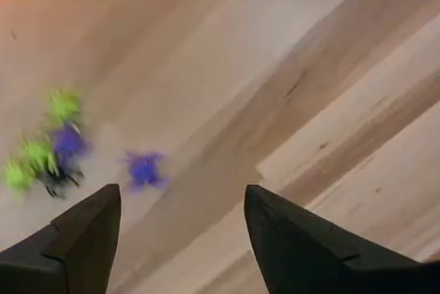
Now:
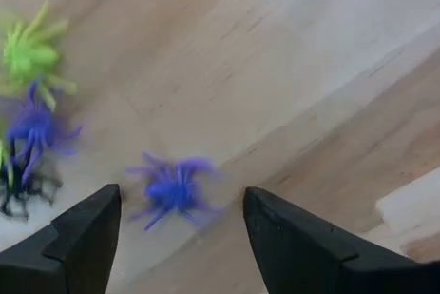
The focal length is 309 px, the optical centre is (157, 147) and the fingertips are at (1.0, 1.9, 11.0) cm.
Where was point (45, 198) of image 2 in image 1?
[74, 183]
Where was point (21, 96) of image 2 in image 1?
[60, 128]
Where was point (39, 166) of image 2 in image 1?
[70, 165]
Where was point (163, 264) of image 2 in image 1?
[145, 217]
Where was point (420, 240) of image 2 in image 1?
[287, 185]
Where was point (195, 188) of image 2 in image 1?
[156, 168]
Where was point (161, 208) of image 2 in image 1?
[138, 182]
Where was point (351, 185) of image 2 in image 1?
[239, 158]
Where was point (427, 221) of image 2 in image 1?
[287, 174]
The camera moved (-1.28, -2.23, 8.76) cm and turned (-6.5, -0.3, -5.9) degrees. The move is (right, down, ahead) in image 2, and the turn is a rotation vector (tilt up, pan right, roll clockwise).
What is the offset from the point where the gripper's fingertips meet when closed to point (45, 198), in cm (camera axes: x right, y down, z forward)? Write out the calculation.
Same point in image 1: (74, 183)
Lens distortion: small
With the camera's turn undone = (74, 183) rotated by (6.5, 0.3, 5.9) degrees = (75, 139)
Disparity in y = 139 - 198 = -59 px
Pixels from centre = 139 - 147 = -8 px
Depth = (focal length · move down - pixels from centre · move ahead) / disparity = (309 · (-2.23) - (-8) · 8.76) / (-59) = (-689.07 - (-70.08)) / (-59) = -618.99 / (-59) = 10.5 cm
Right of the camera = (x - centre x) · depth / focal length = (45 - 157) · 10.5 / 309 = -3.8 cm
Down from the camera = (y - centre y) · depth / focal length = (198 - 147) · 10.5 / 309 = 1.7 cm
From the fingertips = (right, down, depth) - fingertips = (-3.8, 1.7, 10.5) - (1.0, 1.9, 11.0) = (-4.8, -0.2, -0.5) cm
Between the fingers? maybe
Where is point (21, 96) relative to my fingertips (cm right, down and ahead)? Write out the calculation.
Same point in image 1: (60, 128)
Lens distortion: small
With the camera's turn undone = (60, 128) rotated by (6.5, 0.3, 5.9) degrees = (65, 83)
Disparity in x = 65 - 21 = 44 px
Pixels from centre = 65 - 157 = -92 px
Depth = (focal length · move right - pixels from centre · move ahead) / disparity = (309 · (-1.28) - (-92) · 8.76) / 44 = (-395.52 - (-805.92)) / 44 = 410.4 / 44 = 9.3 cm
Right of the camera = (x - centre x) · depth / focal length = (21 - 157) · 9.3 / 309 = -4.1 cm
Down from the camera = (y - centre y) · depth / focal length = (96 - 147) · 9.3 / 309 = -1.5 cm
From the fingertips = (right, down, depth) - fingertips = (-4.1, -1.5, 9.3) - (1.0, 1.9, 11.0) = (-5.1, -3.4, -1.7) cm
Between the fingers? no
